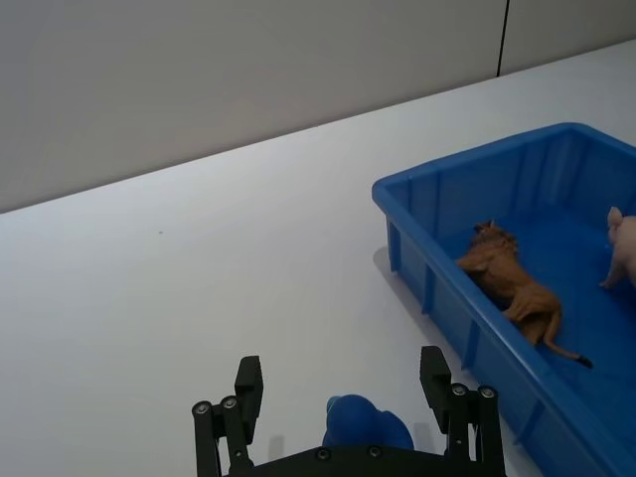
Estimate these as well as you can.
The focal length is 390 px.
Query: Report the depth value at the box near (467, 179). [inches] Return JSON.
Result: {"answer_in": 11.2}
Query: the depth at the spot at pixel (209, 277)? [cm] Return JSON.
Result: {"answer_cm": 31.6}
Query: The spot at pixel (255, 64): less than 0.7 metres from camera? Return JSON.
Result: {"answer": true}
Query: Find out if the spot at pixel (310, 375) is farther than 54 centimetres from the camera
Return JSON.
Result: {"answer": false}
